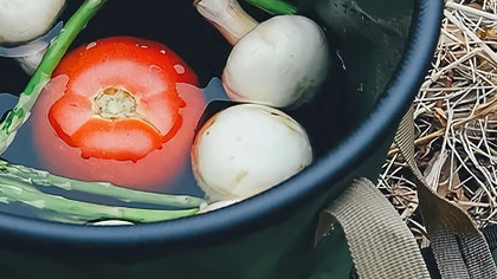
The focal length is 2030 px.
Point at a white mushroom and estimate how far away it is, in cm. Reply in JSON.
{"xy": [266, 52], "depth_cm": 83.1}
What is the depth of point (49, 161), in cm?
85.8
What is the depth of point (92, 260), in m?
0.66
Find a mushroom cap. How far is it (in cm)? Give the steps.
Location: (249, 150)
Opposite edges: (191, 167), (305, 134)
Span in pixels = sqrt((305 - 191)**2 + (167 - 134)**2) = 119 px
Physical span ~ 4.8 cm
Depth = focal length * physical span / span in pixels = 2030 * 4.8 / 119 = 81.9 cm
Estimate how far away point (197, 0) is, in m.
0.88
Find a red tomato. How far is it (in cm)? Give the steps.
Location: (118, 114)
Opposite edges: (32, 131), (204, 96)
Span in pixels = sqrt((204 - 32)**2 + (131 - 96)**2) = 176 px
Physical span ~ 7.3 cm
Depth = focal length * physical span / span in pixels = 2030 * 7.3 / 176 = 84.2 cm
